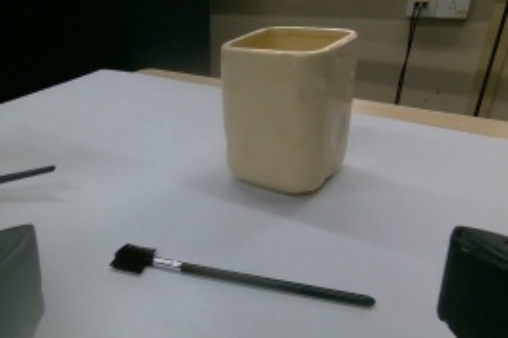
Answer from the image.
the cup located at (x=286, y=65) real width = 96 mm.
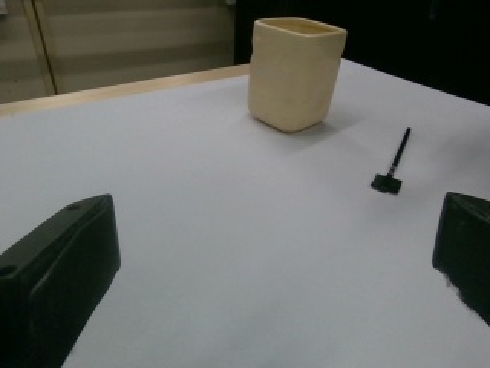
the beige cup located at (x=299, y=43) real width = 98 mm.
